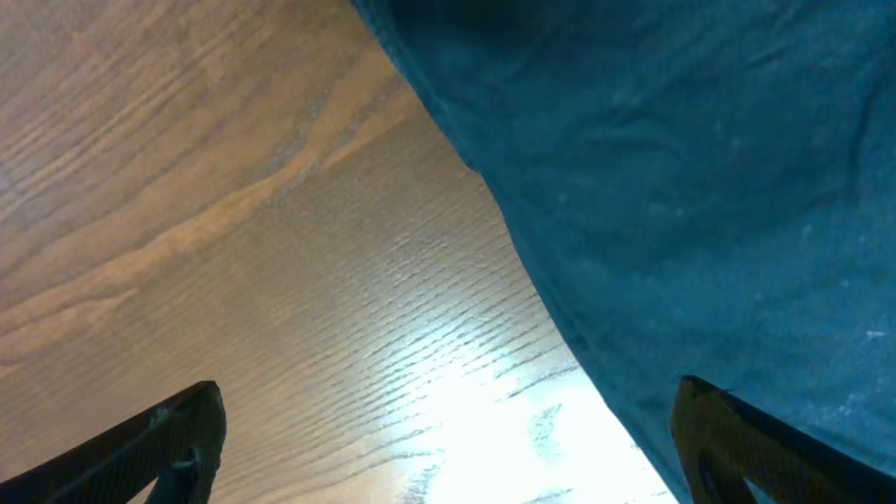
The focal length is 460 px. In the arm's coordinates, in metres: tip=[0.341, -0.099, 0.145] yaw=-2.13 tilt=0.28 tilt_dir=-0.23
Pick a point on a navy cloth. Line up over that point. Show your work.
Navy cloth: pixel (669, 126)
Going straight down, the gripper lands at: (472, 268)
Error right in the image ≈ 0.095 m
Error up in the image ≈ 0.074 m
Image right, in the arm's axes = (cos(yaw), sin(yaw)) = (cos(-2.13), sin(-2.13)) = (-0.531, -0.848)
Image up, in the arm's axes = (-sin(yaw), cos(yaw)) = (0.848, -0.531)
Move = error right × image right + error up × image up = 0.095 × (-0.531, -0.848) + 0.074 × (0.848, -0.531) = (0.012, -0.120) m
New position = tip + move = (0.341, -0.099) + (0.012, -0.120) = (0.353, -0.219) m
Distance to move = √(0.012² + (-0.120)²) = 0.121 m
Lined up before the move (within 0.02 m)? 0.121 ≥ 0.02, so no
